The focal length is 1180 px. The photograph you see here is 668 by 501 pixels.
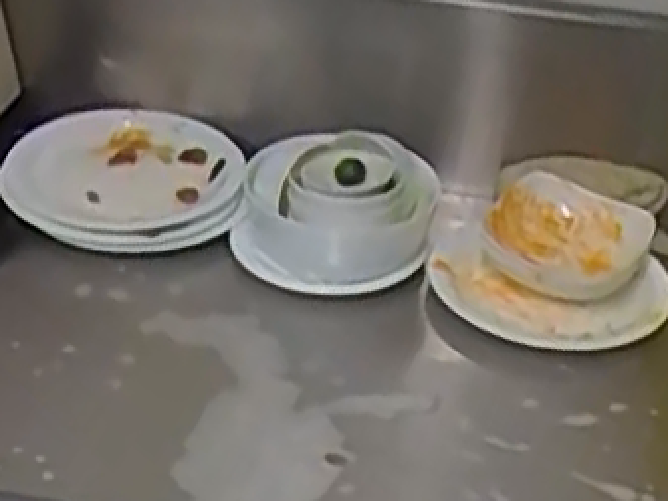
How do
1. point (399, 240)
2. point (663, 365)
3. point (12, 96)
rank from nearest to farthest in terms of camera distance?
point (663, 365), point (399, 240), point (12, 96)

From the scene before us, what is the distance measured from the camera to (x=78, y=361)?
1.027 m

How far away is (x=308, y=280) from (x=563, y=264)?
0.262 m

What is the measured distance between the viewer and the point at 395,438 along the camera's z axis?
37.45 inches

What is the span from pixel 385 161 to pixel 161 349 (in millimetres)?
281

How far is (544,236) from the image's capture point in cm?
121.7

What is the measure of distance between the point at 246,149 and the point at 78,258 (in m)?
0.253

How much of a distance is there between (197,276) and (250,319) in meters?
0.106

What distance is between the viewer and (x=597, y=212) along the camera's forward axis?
4.016ft

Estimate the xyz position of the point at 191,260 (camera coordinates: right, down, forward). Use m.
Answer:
(-0.140, 0.010, 1.176)

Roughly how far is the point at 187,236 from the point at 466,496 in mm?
450

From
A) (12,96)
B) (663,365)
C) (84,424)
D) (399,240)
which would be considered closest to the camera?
(84,424)

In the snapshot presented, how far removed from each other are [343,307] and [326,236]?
7.1 cm

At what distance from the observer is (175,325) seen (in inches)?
42.89

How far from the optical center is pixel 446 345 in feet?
3.657

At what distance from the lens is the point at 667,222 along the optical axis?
52.10 inches

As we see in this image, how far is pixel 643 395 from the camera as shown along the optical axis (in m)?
1.012

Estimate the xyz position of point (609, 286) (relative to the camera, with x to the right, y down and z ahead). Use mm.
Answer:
(268, 35, 1130)

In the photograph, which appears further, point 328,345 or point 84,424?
point 328,345

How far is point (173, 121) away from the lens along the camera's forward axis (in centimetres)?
133.4

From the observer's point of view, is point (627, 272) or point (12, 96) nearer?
point (627, 272)

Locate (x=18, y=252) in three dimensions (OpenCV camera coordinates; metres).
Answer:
(-0.310, 0.002, 1.195)
